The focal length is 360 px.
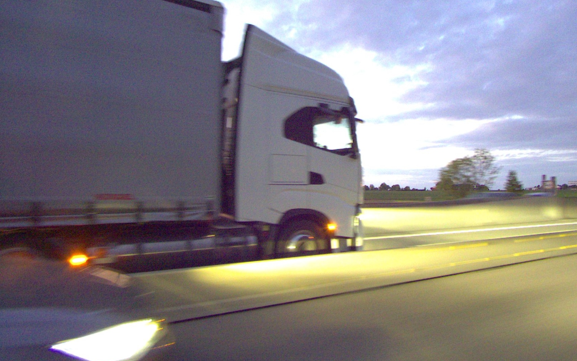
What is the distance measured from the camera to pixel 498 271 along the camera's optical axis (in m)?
6.25

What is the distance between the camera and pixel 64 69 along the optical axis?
4.43m

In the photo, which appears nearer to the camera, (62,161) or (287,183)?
(62,161)

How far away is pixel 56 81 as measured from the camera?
14.4 ft

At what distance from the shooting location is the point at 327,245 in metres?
8.99

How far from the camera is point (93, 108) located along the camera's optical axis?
4603 millimetres

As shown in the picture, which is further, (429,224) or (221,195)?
(429,224)

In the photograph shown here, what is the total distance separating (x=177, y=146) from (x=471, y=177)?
5129 cm

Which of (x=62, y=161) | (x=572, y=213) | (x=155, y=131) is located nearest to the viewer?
(x=62, y=161)

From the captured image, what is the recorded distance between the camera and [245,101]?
5.54 meters

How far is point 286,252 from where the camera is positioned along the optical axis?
5.81m

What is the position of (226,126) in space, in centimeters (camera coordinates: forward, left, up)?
(537, 91, 76)

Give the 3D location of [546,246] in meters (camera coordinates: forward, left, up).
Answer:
(7.58, -5.79, -1.42)

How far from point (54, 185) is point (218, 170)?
194 cm

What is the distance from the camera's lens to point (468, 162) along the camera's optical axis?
49.0 meters

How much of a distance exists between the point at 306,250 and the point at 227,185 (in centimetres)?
357

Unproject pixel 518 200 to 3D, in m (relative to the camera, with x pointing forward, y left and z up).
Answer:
(15.87, -10.72, -0.91)

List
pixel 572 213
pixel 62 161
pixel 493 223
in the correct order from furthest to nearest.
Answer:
pixel 572 213 → pixel 493 223 → pixel 62 161

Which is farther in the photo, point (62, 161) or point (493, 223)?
point (493, 223)

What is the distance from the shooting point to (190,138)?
5110 mm

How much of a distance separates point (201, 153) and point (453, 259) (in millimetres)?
4564

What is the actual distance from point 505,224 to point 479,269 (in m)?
9.87

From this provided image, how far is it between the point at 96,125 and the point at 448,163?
52807mm
